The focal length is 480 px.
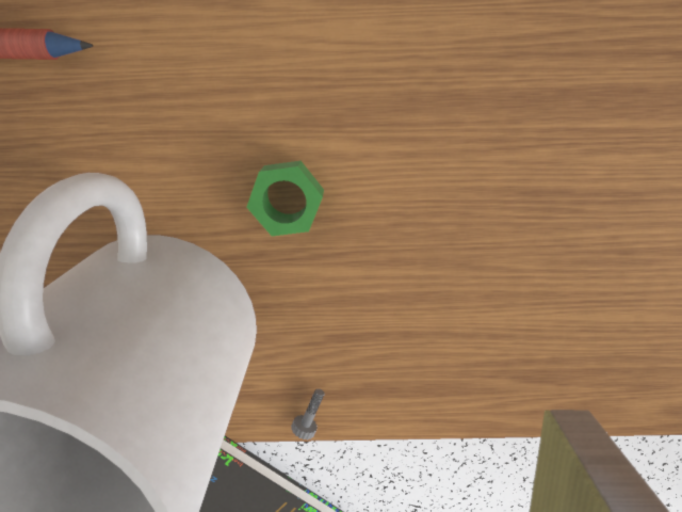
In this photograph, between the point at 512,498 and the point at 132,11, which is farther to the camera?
the point at 512,498

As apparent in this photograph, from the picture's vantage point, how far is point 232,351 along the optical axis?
0.176 meters

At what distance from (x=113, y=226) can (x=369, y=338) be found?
0.396 feet

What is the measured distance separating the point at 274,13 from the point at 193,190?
74 mm

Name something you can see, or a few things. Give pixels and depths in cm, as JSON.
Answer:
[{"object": "nut", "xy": [277, 218], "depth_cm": 18.9}, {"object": "mug", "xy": [114, 362], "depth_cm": 12.4}, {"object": "bolt", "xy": [306, 420], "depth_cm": 22.5}]

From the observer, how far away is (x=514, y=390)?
22.8 centimetres

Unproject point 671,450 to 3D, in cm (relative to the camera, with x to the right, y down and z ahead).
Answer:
(16.8, 9.9, 24.3)

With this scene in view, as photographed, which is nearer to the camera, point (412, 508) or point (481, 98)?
point (481, 98)

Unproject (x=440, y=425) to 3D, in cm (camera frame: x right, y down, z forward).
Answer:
(4.9, 8.3, 23.5)

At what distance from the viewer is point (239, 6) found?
0.171 m

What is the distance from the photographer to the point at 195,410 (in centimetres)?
13.8

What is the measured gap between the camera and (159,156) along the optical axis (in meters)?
0.190

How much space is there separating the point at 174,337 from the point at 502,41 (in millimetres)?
154

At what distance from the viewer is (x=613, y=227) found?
0.199 metres

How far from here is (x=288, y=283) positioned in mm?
209

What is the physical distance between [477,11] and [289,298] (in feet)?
0.442

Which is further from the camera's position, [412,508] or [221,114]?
[412,508]

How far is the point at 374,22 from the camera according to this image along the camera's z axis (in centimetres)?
17.2
